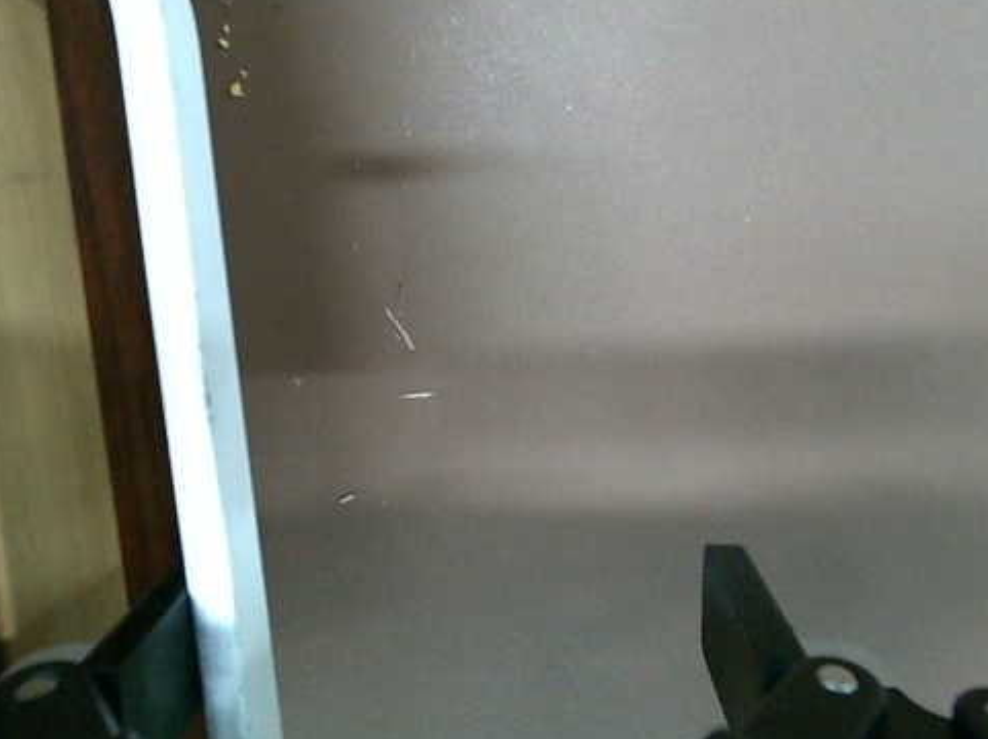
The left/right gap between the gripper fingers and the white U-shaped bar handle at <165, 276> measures 4.6 centimetres left.
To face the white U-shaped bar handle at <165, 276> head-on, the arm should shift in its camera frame up.
